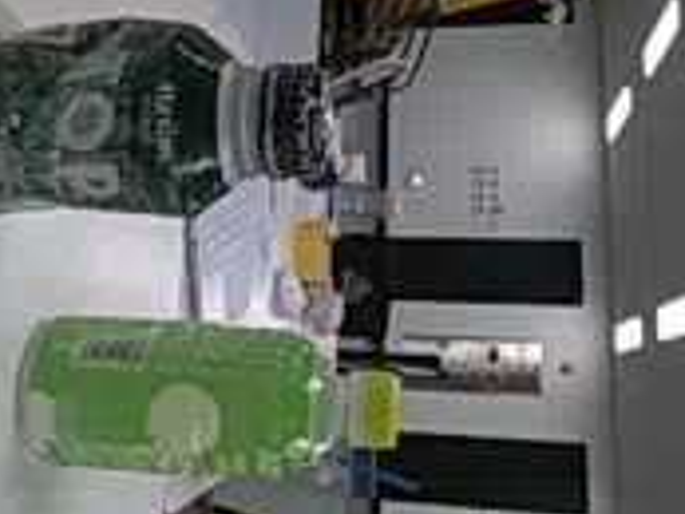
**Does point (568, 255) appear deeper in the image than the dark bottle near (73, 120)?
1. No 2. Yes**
2.

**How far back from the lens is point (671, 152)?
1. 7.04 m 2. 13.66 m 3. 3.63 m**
1.

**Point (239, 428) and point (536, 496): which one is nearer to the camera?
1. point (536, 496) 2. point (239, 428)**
2.

